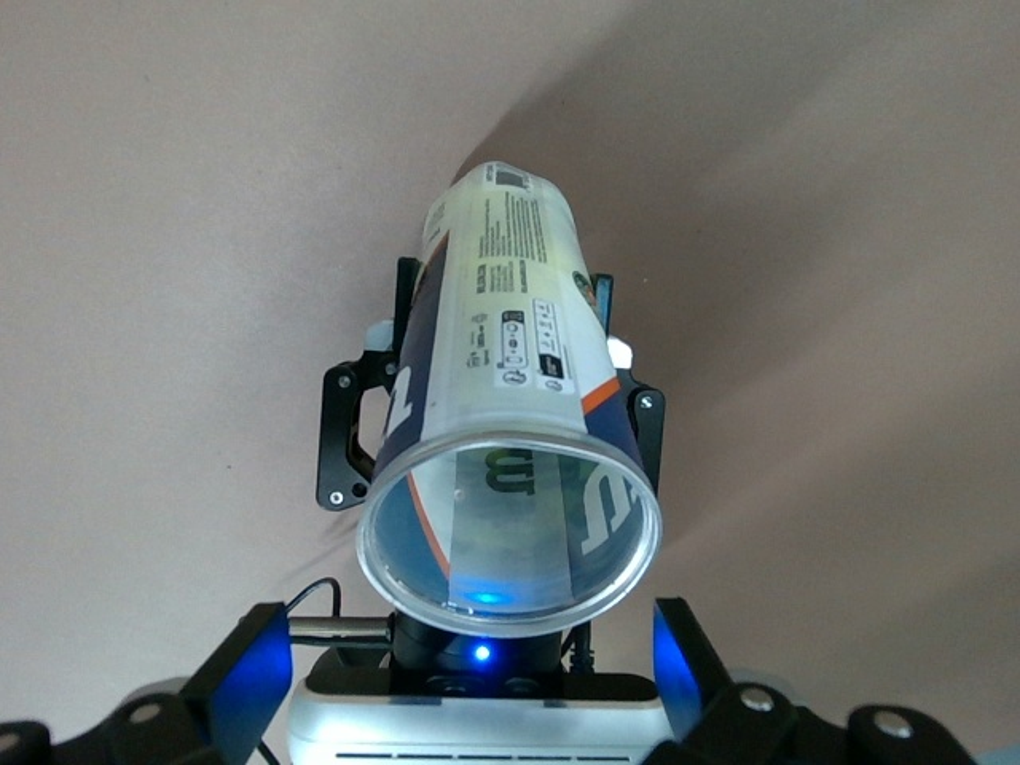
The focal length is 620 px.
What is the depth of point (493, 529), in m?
0.18
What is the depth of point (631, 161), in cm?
29.8
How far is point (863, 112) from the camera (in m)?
0.28
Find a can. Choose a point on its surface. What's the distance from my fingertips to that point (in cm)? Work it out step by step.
Where the fingertips would meet: at (473, 609), depth: about 16.4 cm
Can: at (501, 399), depth: about 14.4 cm
Forward = object depth - fingertip depth = 14.4 - 16.4 = -2.0 cm
Right of the fingertips: about 0.8 cm
Down from the fingertips: about -5.6 cm
Total distance = sqrt(forward^2 + right^2 + down^2) = sqrt((-2.0)^2 + 0.8^2 + (-5.6)^2) = 6.0 cm
